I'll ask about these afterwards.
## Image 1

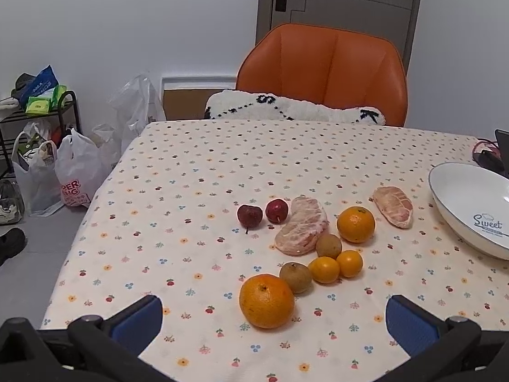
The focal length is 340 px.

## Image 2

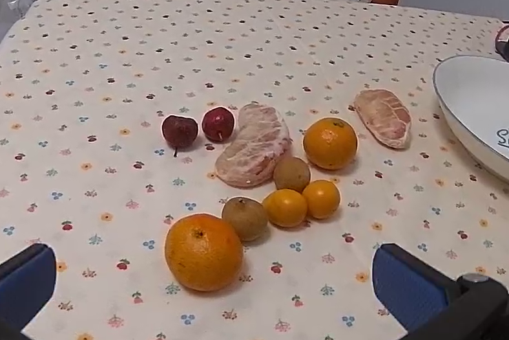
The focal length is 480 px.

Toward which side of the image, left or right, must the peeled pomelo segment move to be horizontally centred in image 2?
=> left
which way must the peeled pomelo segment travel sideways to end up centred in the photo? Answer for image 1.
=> left
